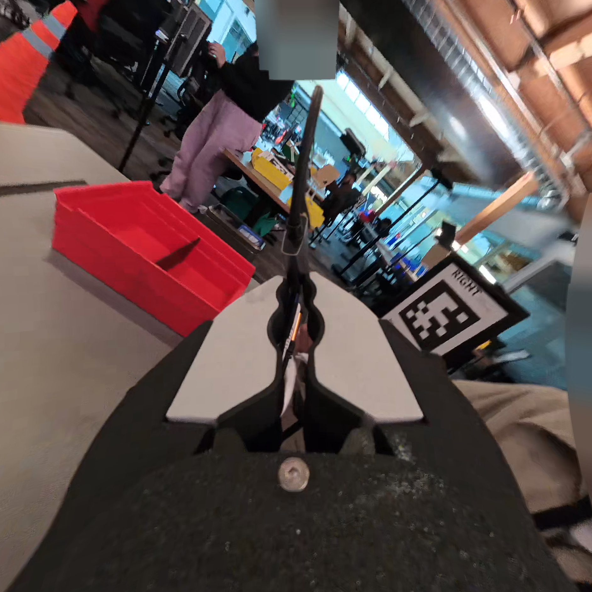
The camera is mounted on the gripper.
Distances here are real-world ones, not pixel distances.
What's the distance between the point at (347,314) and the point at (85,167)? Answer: 0.76 metres.
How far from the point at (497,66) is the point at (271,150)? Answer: 2.87 metres.
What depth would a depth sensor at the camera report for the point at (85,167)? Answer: 0.59 metres.
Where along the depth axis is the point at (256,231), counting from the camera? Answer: 2.64 metres.
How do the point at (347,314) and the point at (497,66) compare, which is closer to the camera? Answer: The point at (347,314).
